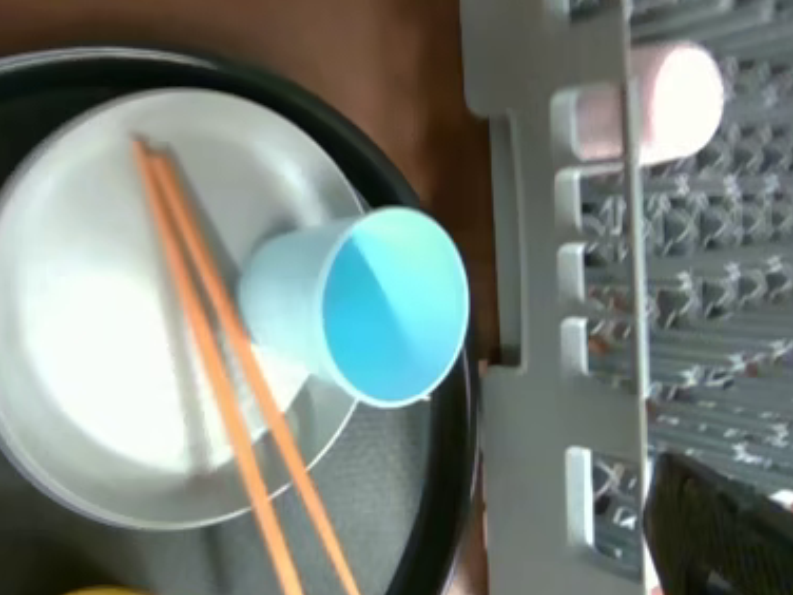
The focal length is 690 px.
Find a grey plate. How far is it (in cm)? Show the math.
Pixel: (91, 389)
Edge pixels: (63, 504), (218, 93)
Size in pixels = sqrt((218 - 63)^2 + (504 - 93)^2) = 439 px
Physical size: about 18.0 cm
Depth = focal length * physical size / size in pixels = 690 * 18.0 / 439 = 28.3 cm
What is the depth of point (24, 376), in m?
0.271
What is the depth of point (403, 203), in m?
0.360
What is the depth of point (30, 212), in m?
0.271
